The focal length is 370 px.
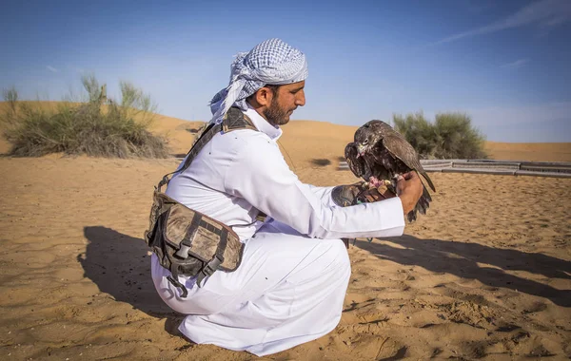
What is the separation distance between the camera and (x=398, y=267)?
4.04m

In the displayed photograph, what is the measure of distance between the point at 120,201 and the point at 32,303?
4796 mm

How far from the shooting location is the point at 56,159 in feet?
42.6

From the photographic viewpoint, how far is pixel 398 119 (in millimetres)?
19797

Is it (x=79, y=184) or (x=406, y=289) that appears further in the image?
(x=79, y=184)

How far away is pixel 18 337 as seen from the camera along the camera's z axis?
89.4 inches

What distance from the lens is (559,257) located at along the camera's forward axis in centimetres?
440

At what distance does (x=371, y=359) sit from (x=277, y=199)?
112 cm

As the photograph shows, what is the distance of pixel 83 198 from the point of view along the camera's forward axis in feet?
24.6

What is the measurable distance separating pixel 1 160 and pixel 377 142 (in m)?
14.1

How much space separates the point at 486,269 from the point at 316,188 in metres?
2.64

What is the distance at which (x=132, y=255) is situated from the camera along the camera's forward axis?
4.27 m

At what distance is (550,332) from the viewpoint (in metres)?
2.50

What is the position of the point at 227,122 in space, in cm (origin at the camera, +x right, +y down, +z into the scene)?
(-31, -32, 203)

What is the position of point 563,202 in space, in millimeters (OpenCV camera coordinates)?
(5999, 482, 8016)

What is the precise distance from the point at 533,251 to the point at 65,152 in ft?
48.0

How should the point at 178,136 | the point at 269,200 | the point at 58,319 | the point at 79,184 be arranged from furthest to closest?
the point at 178,136
the point at 79,184
the point at 58,319
the point at 269,200

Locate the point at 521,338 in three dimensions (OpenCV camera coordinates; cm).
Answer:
(150, 101, 236)

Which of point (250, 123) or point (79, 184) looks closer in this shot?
point (250, 123)

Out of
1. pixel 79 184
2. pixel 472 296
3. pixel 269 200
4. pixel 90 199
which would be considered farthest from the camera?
pixel 79 184

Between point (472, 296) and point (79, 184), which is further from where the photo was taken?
point (79, 184)

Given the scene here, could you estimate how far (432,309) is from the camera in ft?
9.38

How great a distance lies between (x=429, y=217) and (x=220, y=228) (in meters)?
6.04
